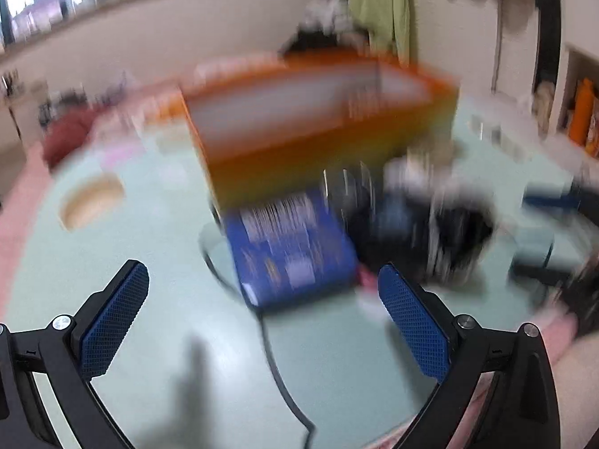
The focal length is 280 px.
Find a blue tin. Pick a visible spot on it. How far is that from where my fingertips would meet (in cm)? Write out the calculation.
Where the fingertips would meet: pixel (260, 257), depth ≈ 13.1 cm
Blue tin: pixel (291, 250), depth ≈ 14.1 cm
Forward = object depth - fingertip depth = 14.1 - 13.1 = 1.0 cm
Right of the fingertips ≈ 1.7 cm
Down from the fingertips ≈ -0.1 cm
Distance = sqrt(forward^2 + right^2 + down^2) = sqrt(1.0^2 + 1.7^2 + (-0.1)^2) = 2.0 cm
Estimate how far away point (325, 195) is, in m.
0.167
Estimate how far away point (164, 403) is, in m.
0.097
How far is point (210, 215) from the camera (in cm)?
20.2
